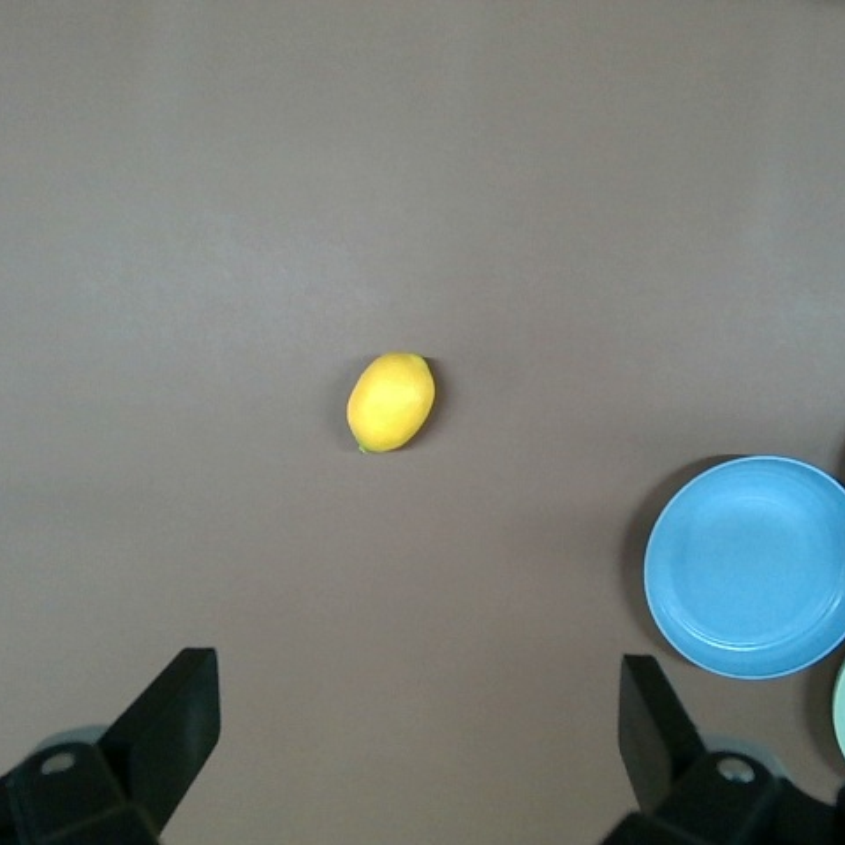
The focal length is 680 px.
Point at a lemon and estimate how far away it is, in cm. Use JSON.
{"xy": [393, 395], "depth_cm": 52.8}
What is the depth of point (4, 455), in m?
0.59
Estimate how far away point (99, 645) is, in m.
0.61
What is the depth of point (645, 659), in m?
0.15
